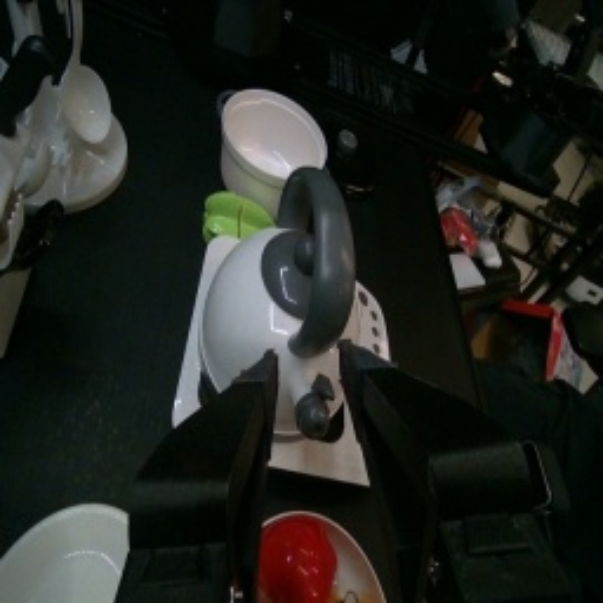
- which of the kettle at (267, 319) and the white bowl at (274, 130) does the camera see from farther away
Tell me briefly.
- The white bowl is further.
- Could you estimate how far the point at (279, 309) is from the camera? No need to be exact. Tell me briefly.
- Maybe 23 centimeters.
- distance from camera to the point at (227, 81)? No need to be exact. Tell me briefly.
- Roughly 52 centimeters.
